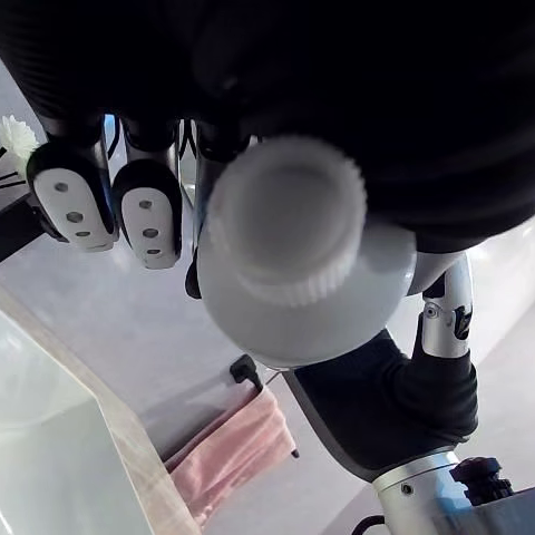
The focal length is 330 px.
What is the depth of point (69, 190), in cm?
9.2
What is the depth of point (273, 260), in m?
0.06
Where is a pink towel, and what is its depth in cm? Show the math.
Pixel: (247, 440)
Edges: (208, 425), (251, 478)
Size in the image = sqrt((251 - 208)^2 + (478 - 425)^2) = 68 px
Physical size ≈ 15.5 cm
Depth = focal length * physical size / size in the image = 330 * 15.5 / 68 = 75.2 cm
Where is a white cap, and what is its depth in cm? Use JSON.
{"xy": [288, 203], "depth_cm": 5.8}
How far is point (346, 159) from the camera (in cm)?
5.4
